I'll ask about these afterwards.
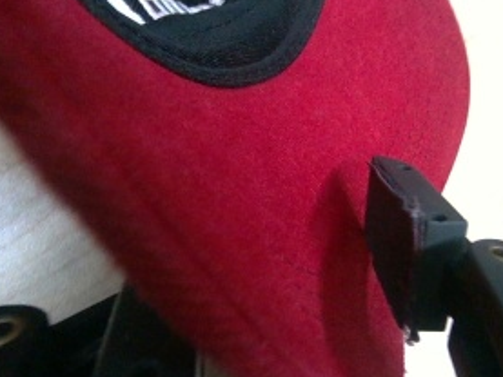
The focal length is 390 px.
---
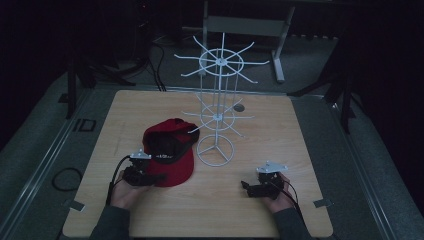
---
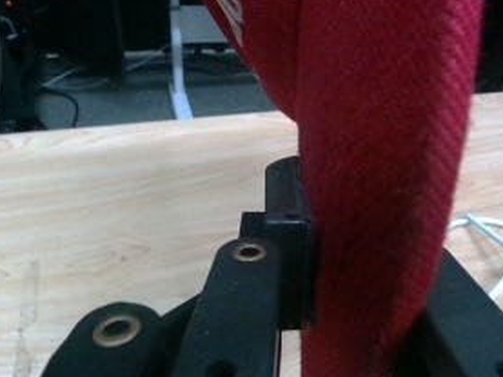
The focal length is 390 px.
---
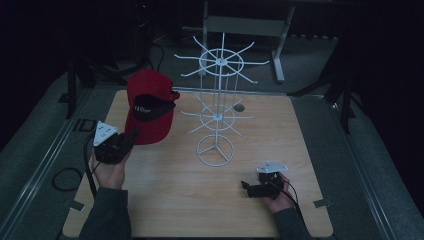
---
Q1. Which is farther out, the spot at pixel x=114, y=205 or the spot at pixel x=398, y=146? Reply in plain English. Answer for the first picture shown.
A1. Comparing the spot at pixel x=398, y=146 and the spot at pixel x=114, y=205, the more distant object is the spot at pixel x=398, y=146.

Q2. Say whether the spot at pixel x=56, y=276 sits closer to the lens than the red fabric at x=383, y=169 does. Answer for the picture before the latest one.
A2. No

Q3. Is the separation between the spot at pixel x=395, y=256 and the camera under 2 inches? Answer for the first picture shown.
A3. No

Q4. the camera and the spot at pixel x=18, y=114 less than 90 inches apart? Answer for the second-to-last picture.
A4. Yes

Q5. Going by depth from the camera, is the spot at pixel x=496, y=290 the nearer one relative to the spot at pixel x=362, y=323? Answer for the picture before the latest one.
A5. No

